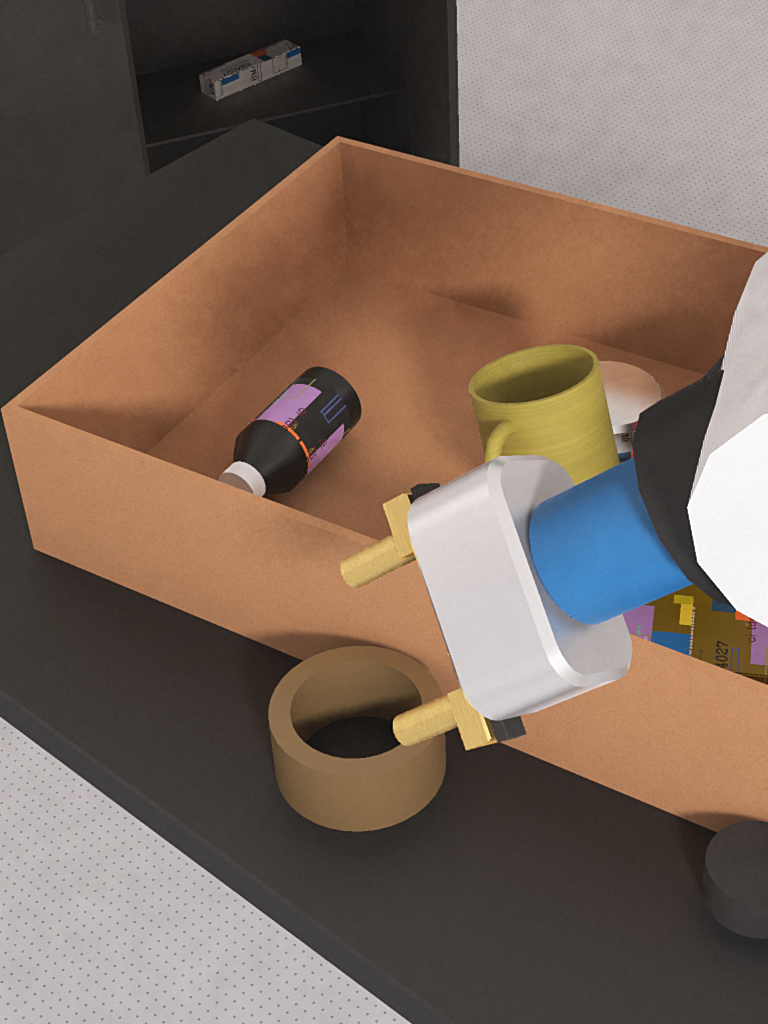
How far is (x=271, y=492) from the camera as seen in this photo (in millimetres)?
1180

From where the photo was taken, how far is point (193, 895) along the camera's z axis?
2.043 meters

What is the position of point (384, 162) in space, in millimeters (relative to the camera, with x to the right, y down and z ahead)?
(0, -271, 1330)

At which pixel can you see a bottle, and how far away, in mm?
[293,433], 1175 mm

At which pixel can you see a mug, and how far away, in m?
(551,420), 1.078 m

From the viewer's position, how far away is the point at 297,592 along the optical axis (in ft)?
3.419

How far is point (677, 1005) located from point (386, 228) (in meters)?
0.700

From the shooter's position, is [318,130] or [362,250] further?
[318,130]

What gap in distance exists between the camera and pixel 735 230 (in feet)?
10.202

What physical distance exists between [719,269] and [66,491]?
485mm

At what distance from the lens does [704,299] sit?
1.245m

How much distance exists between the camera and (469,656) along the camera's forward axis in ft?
2.177

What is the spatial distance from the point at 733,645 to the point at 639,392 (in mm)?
232

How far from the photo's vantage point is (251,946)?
198.5 cm

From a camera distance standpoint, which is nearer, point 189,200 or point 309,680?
point 309,680

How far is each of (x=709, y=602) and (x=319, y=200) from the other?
47.1 cm

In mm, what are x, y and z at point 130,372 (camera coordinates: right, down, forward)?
(-176, -97, 1194)

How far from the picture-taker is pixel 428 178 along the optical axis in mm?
1316

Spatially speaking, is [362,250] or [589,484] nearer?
[589,484]
